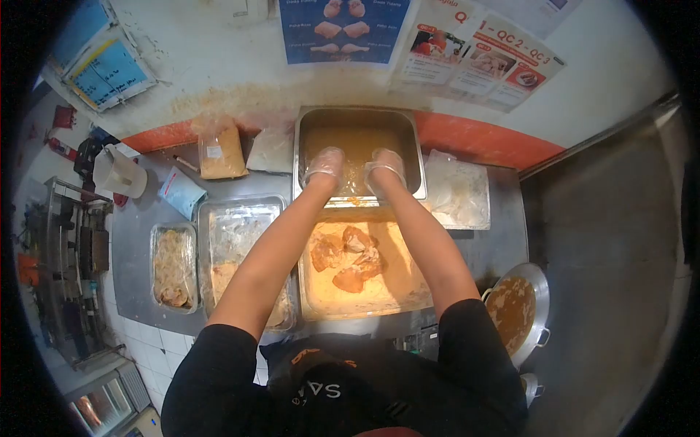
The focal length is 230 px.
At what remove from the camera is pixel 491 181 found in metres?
0.965

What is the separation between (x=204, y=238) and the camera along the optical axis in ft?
1.822

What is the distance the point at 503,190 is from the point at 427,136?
600 millimetres

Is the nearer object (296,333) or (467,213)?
(296,333)

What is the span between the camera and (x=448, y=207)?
0.879m

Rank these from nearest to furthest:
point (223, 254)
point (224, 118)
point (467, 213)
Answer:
1. point (224, 118)
2. point (223, 254)
3. point (467, 213)

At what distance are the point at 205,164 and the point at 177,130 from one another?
183 millimetres

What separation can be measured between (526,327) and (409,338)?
559 millimetres

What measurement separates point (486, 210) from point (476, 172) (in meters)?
0.172

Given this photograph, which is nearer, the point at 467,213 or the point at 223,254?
the point at 223,254

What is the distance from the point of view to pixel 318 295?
0.577 metres

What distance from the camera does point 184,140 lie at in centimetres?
57.8

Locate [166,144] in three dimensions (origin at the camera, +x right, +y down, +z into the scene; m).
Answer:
(-0.679, -0.246, 0.564)

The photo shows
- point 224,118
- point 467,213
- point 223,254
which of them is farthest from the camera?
point 467,213

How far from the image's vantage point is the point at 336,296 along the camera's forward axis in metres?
0.577

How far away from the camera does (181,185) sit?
0.529m

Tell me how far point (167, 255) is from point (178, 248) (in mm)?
57

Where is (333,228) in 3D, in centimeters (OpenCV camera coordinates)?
(-6.0, 4.3, 60.6)

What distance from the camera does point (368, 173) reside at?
51.3 cm

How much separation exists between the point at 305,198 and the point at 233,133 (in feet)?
1.193

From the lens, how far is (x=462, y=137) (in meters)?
0.748

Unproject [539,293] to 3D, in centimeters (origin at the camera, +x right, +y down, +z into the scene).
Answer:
(81.9, 35.8, 70.2)

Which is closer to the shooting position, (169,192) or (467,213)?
(169,192)
